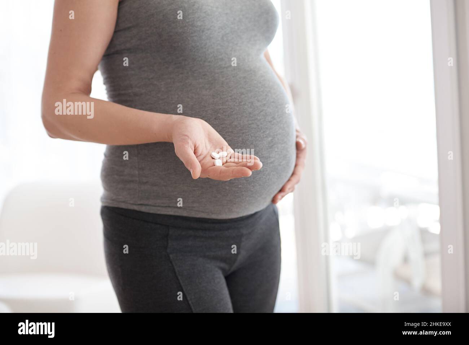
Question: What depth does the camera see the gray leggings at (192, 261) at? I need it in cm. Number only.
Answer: 111.4

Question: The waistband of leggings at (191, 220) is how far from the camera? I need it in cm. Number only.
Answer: 111.5

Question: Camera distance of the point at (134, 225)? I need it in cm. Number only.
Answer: 111.2

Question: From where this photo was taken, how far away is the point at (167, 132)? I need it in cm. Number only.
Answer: 101.9

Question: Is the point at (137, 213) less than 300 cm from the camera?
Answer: yes

